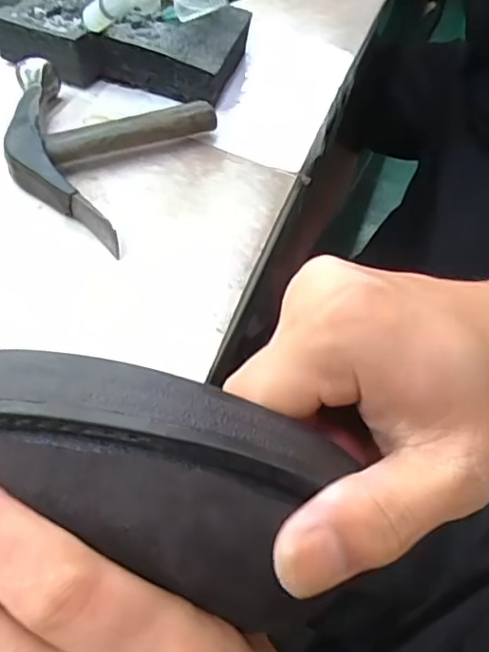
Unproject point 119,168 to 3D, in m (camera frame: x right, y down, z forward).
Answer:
(-0.081, -0.101, 0.360)

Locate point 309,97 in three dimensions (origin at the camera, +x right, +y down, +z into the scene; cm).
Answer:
(6.7, -23.7, 58.0)

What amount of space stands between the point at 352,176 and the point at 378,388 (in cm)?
104.1

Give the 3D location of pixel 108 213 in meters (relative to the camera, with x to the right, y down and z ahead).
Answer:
(-0.082, -0.069, 0.339)

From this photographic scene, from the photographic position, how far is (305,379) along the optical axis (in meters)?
0.162

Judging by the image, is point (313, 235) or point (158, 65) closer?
point (158, 65)

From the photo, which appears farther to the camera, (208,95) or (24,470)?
(208,95)

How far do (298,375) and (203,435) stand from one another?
33 mm

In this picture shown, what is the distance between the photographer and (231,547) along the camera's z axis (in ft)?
0.484

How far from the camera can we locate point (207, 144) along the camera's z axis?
38.3cm

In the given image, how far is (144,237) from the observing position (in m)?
0.325

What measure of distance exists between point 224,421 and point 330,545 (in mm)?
42

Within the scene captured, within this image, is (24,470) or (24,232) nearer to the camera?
(24,470)

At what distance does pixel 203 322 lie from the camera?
29.6cm

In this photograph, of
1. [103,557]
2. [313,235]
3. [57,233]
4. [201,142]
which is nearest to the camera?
[103,557]

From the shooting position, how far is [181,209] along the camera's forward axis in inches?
13.46

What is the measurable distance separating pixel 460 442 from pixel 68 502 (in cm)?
10.8

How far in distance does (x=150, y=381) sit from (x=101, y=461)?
0.025 metres

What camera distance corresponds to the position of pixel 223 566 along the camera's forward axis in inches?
5.79

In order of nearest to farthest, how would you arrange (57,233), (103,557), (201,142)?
(103,557)
(57,233)
(201,142)

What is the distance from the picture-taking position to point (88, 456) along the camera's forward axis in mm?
150

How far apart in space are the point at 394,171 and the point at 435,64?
24.52 inches

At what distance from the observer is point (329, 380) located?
0.527ft
